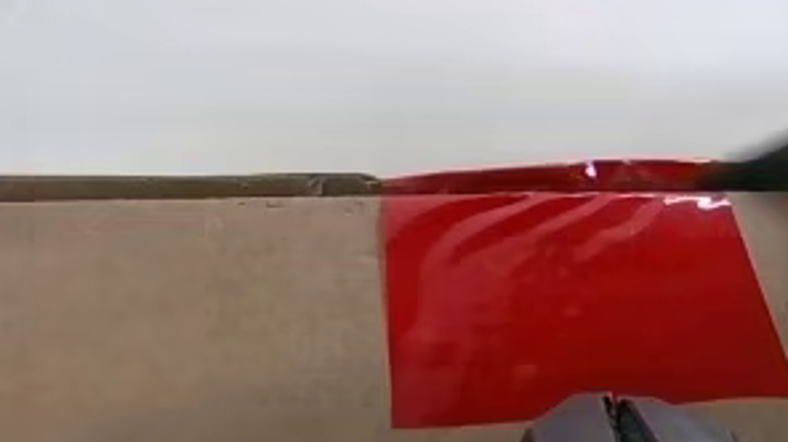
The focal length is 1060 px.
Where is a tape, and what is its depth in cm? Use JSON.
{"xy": [587, 291], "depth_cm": 12.6}
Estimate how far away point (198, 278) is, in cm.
12.3
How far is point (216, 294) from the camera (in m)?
0.12
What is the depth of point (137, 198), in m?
0.13
